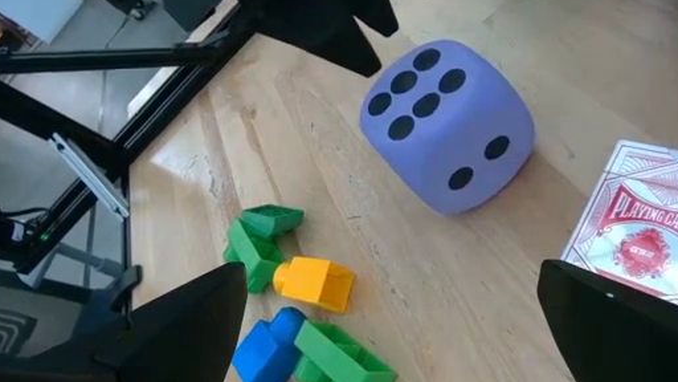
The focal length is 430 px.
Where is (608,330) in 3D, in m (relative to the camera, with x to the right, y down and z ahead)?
(0.051, 0.027, 0.079)

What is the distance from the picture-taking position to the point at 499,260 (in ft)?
0.843

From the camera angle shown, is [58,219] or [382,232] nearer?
[382,232]

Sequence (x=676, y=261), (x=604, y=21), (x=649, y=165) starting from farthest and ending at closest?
(x=604, y=21) → (x=649, y=165) → (x=676, y=261)

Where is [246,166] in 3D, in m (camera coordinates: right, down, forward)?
(-0.101, -0.027, 0.474)

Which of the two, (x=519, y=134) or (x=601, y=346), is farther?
(x=519, y=134)

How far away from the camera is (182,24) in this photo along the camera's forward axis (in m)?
0.183

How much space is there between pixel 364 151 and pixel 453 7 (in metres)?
0.154

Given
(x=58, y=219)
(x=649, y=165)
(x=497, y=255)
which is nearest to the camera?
(x=649, y=165)

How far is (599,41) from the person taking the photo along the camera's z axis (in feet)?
0.924

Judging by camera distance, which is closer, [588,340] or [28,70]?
[588,340]

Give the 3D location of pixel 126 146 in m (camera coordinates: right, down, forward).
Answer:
(-0.328, -0.068, 0.668)

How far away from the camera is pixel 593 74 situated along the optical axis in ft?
0.898

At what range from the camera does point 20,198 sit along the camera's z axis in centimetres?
346.7

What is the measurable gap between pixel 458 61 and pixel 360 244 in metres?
0.152

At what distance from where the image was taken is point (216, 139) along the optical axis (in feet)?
1.780

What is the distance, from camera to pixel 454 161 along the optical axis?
239mm

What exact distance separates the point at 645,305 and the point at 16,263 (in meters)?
0.866

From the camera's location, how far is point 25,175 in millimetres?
3637

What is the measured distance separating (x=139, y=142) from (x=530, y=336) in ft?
2.028

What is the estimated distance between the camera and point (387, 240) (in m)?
0.315

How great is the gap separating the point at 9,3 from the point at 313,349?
204.77 inches

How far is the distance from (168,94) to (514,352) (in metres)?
0.606
